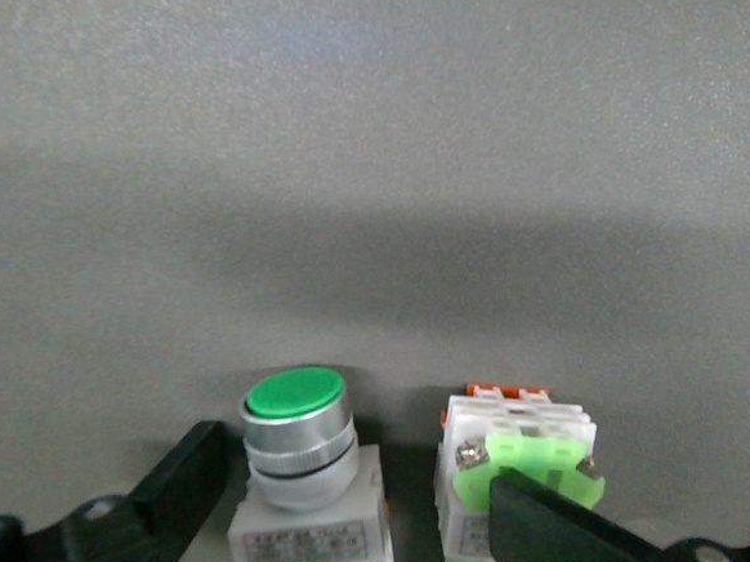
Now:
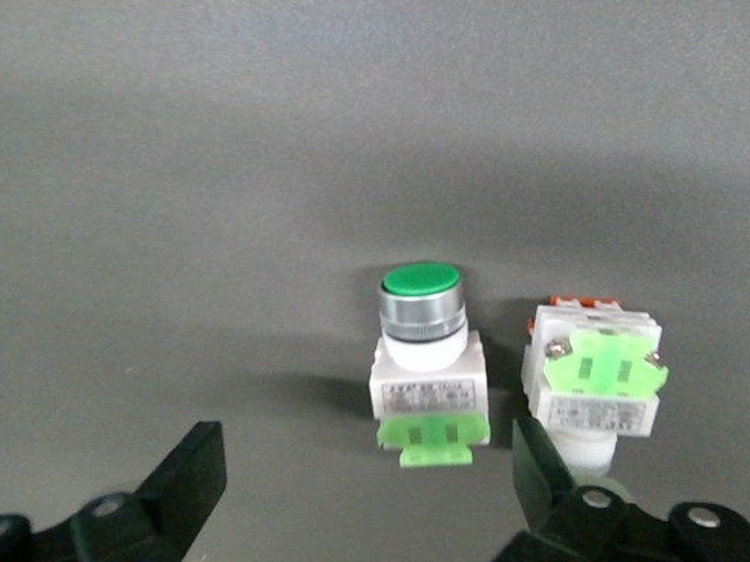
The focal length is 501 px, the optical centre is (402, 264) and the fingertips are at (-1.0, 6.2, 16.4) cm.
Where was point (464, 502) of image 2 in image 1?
out of view
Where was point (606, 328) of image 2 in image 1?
[530, 426]
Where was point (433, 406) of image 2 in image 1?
[313, 558]
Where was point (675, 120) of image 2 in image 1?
[588, 192]
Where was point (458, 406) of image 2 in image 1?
[345, 556]
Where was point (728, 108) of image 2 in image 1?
[644, 178]
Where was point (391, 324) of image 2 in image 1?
[256, 455]
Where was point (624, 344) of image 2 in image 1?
[551, 449]
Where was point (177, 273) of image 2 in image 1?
out of view
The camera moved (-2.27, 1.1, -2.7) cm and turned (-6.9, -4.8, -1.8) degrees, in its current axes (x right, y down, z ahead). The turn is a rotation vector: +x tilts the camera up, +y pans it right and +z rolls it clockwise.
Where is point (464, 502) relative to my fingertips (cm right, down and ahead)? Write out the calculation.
Same point in image 1: out of view, so can't triangulate
Estimated depth ≈ 20.6 cm
Right of the camera = (x - centre x) · depth / focal length = (464 - 402) · 20.6 / 501 = 2.5 cm
Down from the camera = (y - centre y) · depth / focal length = (502 - 264) · 20.6 / 501 = 9.8 cm
Offset = (right, down, depth) - fingertips = (2.5, 9.8, 20.6) - (-1.0, 6.2, 16.4) = (3.5, 3.6, 4.2) cm
Is that point where the fingertips would close? no
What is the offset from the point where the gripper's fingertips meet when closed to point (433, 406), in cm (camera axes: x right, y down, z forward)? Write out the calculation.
Same point in image 1: (313, 558)
Lens distortion: small
Without the rotation = (313, 558) rotated by (6.9, 4.8, 1.8) degrees = (352, 477)
Parallax in x = 352 - 433 = -81 px
Pixels from centre = 352 - 402 = -50 px
Depth = (focal length · move right - pixels from centre · move ahead) / parallax = (501 · (-2.27) - (-50) · (-2.7)) / (-81) = (-1137.27 - 135) / (-81) = -1272.27 / (-81) = 15.7 cm
Right of the camera = (x - centre x) · depth / focal length = (433 - 402) · 15.7 / 501 = 1.0 cm
Down from the camera = (y - centre y) · depth / focal length = (406 - 264) · 15.7 / 501 = 4.4 cm
Offset = (right, down, depth) - fingertips = (1.0, 4.4, 15.7) - (-1.0, 6.2, 16.4) = (2.0, -1.8, -0.7) cm
Is that point where the fingertips would close? maybe
